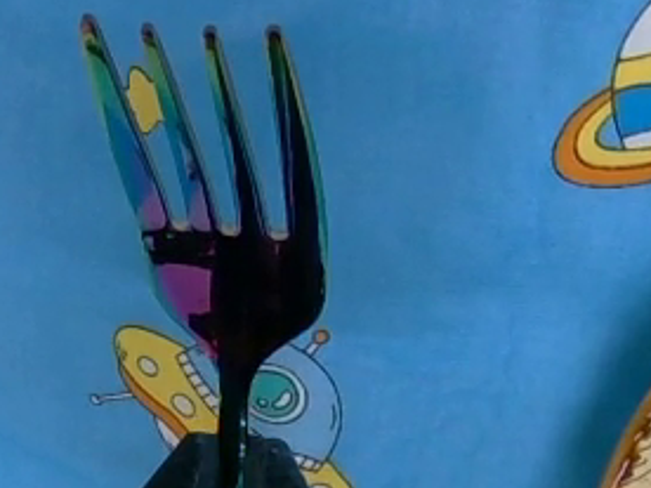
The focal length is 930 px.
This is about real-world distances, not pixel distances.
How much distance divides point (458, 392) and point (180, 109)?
0.243ft

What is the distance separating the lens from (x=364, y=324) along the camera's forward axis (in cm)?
17.8

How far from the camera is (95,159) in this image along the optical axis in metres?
0.185

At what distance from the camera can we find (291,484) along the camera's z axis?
0.116 m

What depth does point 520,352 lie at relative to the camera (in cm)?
17.1

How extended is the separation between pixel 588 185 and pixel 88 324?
0.342ft

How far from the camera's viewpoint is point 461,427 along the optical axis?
0.178 m

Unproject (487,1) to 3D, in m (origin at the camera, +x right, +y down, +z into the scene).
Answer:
(0.026, -0.040, 0.160)

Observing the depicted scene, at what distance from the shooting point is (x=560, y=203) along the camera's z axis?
0.537 ft

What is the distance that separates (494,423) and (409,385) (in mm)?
18

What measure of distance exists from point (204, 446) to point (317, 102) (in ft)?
0.221

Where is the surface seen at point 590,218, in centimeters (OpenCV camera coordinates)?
(4.5, -0.4, 16.3)

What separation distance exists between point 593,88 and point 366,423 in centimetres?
7.5

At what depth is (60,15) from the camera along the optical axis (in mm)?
180

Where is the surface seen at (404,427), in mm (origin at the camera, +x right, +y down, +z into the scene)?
(16, 36, 181)

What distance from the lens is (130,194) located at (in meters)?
0.181

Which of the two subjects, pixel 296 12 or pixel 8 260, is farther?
pixel 8 260

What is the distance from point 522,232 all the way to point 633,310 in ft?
0.078

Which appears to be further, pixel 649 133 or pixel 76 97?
pixel 76 97

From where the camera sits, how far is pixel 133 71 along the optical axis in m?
0.176
